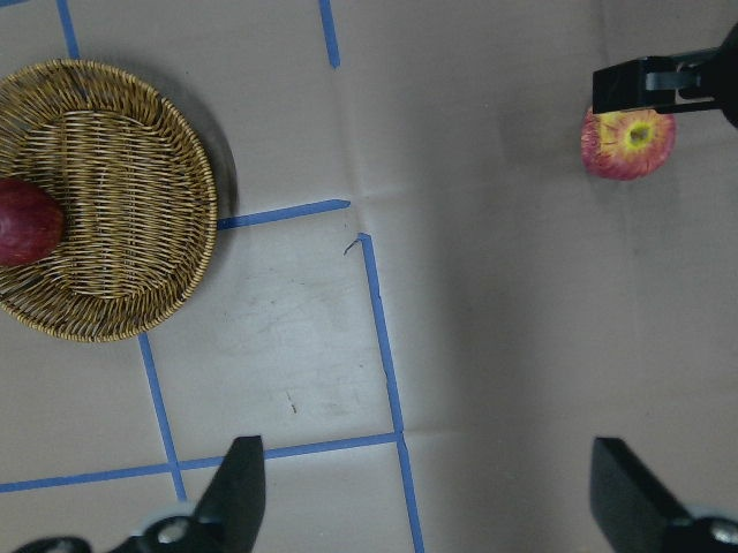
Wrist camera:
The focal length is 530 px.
Which lies at a shorter distance from the camera: the spot at pixel (x=44, y=214) or the spot at pixel (x=256, y=522)? Reply in plain English.
Between the spot at pixel (x=256, y=522) and the spot at pixel (x=44, y=214), the nearer to the camera turns out to be the spot at pixel (x=256, y=522).

I'm checking: the spot at pixel (x=347, y=100) further than 20cm from the camera?
yep

From where this photo was taken, how far away is the spot at pixel (x=469, y=297)? Reply in plain English.
The spot at pixel (x=469, y=297) has a depth from the camera of 50.3cm.

How far into the scene is the spot at pixel (x=319, y=126), counting from the camera? Reply in plain English.
The spot at pixel (x=319, y=126) is at a depth of 48.7cm.

